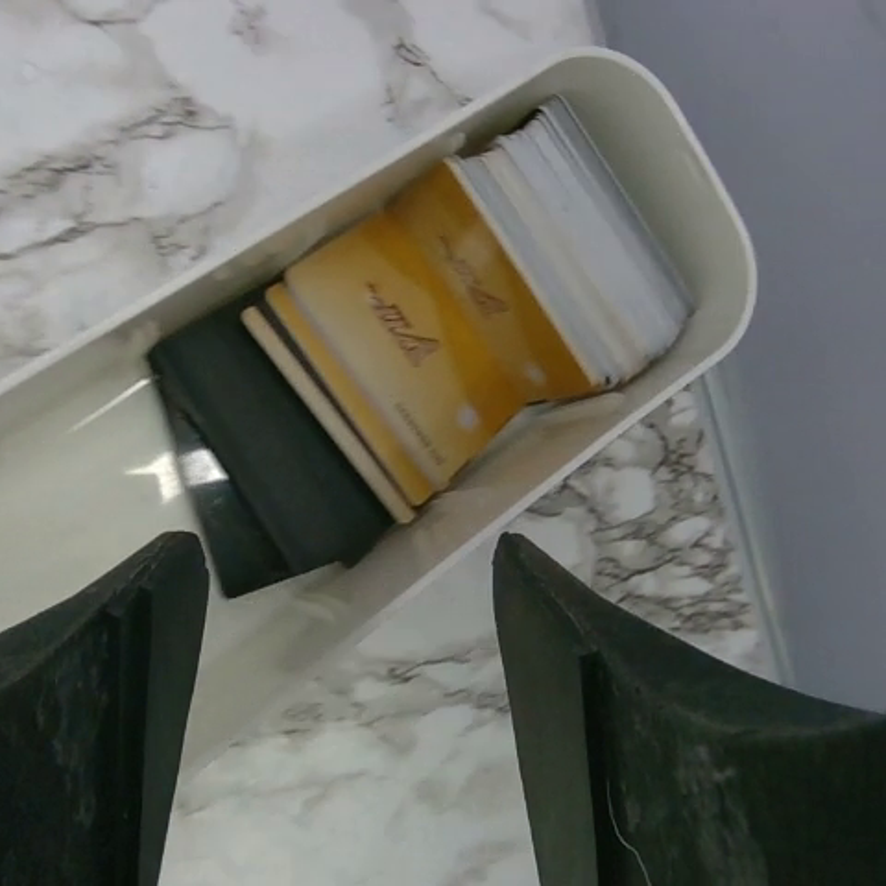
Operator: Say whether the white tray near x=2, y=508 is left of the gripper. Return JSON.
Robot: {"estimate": true}
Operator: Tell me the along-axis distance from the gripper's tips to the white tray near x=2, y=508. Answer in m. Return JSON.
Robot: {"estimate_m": 0.063}
